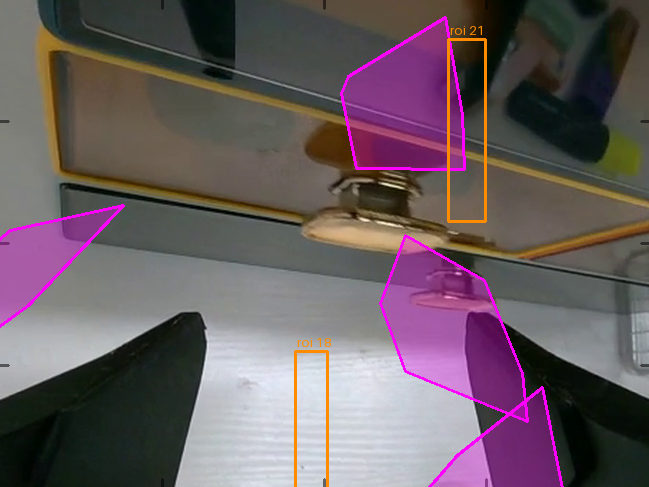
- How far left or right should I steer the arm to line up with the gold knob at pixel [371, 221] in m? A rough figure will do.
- right: 0.01 meters
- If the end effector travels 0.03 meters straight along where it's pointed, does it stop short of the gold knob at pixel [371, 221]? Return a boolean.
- false
